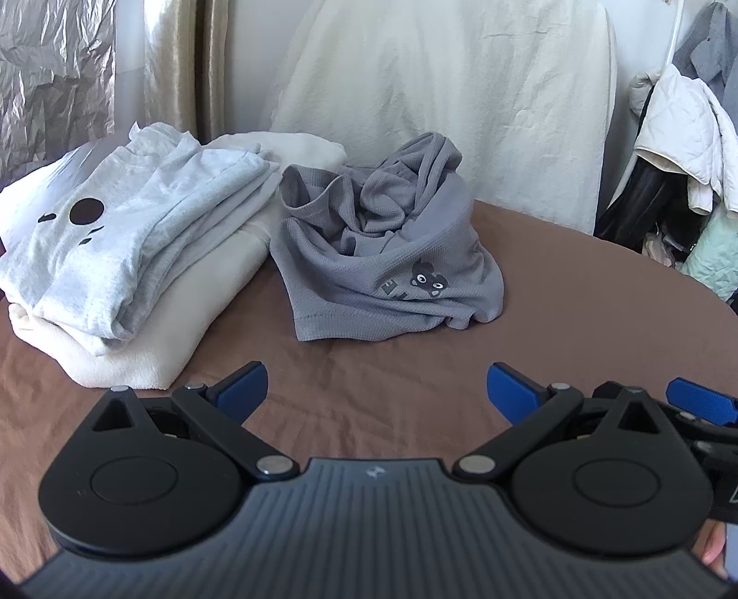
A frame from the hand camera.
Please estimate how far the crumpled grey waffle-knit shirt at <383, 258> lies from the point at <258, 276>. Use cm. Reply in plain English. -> I'd say 13.0 centimetres.
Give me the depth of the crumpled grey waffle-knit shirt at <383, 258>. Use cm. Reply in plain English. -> I'd say 34.2 centimetres.
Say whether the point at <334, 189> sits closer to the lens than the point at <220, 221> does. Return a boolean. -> False
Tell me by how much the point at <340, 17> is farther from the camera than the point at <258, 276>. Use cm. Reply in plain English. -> by 23.0 centimetres
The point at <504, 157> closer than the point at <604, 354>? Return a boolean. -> False
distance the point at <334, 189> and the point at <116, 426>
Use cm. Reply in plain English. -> Around 35.1 centimetres, point to point.
